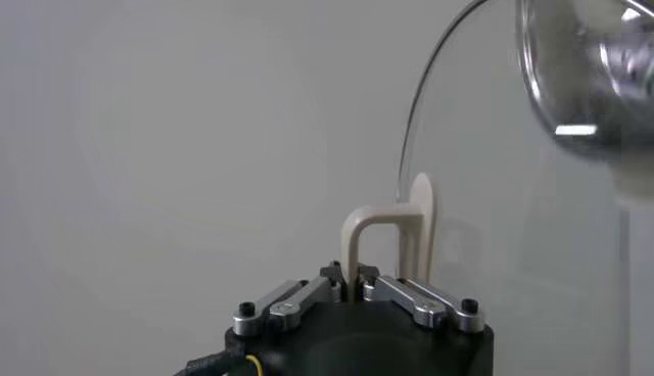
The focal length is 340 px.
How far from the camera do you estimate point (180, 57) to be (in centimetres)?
58.4

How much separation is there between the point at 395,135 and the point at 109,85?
0.528m

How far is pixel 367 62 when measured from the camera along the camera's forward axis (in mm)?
538

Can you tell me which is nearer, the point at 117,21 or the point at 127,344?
the point at 117,21

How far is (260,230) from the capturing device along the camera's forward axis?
59.3 cm

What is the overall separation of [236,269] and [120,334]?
292 millimetres

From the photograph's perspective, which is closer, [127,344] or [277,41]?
[277,41]

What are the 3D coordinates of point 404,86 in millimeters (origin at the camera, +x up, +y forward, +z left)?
(167, 534, -118)

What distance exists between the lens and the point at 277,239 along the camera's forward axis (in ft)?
1.934

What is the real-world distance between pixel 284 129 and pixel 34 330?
68.4cm

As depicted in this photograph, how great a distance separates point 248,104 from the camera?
1.879 ft

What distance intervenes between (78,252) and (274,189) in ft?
1.413

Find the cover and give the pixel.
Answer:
[510,255]

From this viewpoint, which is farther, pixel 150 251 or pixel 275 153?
pixel 150 251

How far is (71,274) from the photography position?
0.667 meters

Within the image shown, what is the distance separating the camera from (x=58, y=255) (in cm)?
66.9

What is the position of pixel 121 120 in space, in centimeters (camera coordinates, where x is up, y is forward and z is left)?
(13.2, 61.7, 38.8)

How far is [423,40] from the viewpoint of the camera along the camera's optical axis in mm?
524
